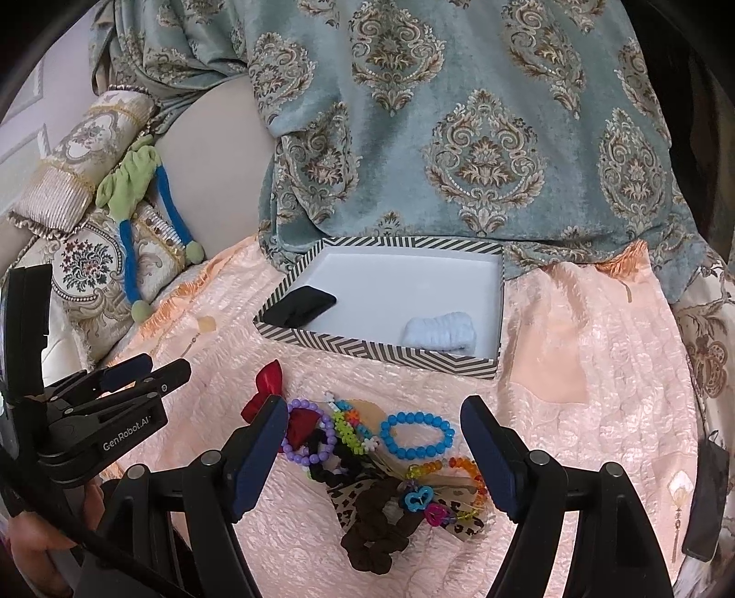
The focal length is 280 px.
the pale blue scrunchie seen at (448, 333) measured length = 8 cm
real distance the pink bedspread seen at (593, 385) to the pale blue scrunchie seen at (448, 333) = 18 cm
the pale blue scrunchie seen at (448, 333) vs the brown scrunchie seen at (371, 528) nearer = The brown scrunchie
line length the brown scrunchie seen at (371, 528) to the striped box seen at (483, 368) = 19 cm
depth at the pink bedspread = 24 cm
